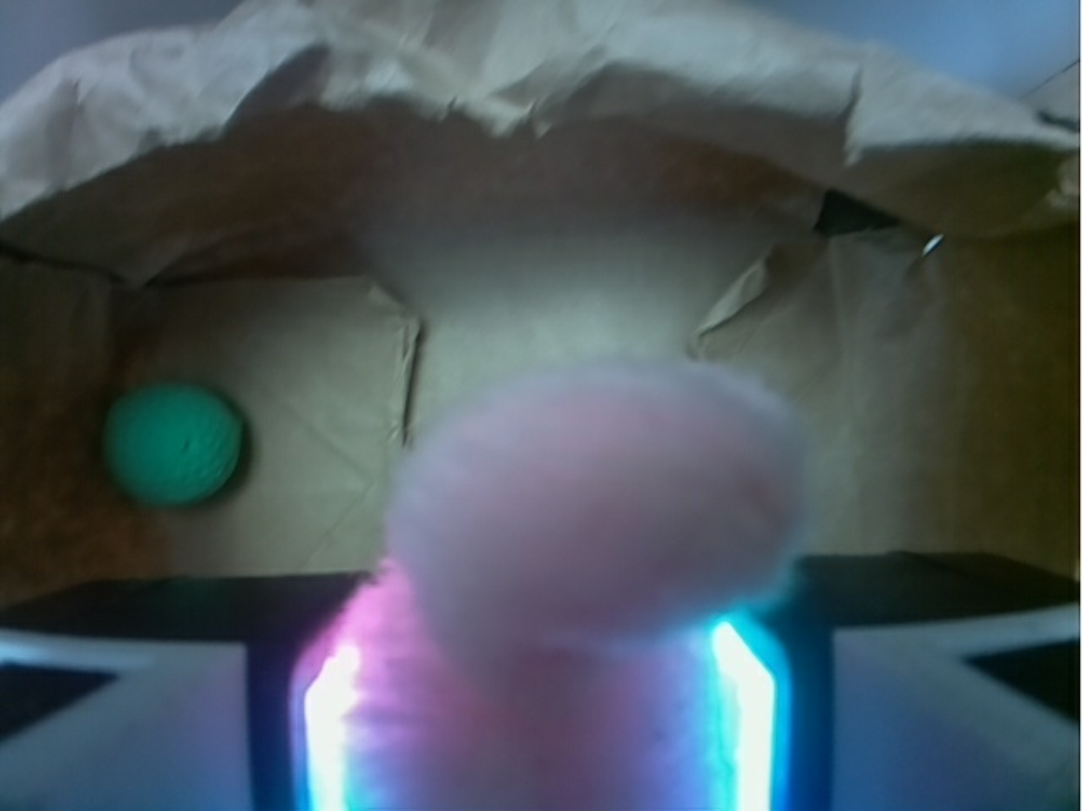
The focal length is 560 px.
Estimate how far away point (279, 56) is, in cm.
8.1
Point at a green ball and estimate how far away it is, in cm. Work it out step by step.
Position in the image: (174, 435)
Opposite edges: (173, 384), (173, 504)
Apparent size = 504 - 384 = 120 px
Physical size ≈ 3.7 cm
Depth = focal length * physical size / apparent size = 560 * 3.7 / 120 = 17.3 cm
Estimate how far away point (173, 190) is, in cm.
14.0
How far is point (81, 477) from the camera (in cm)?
16.5
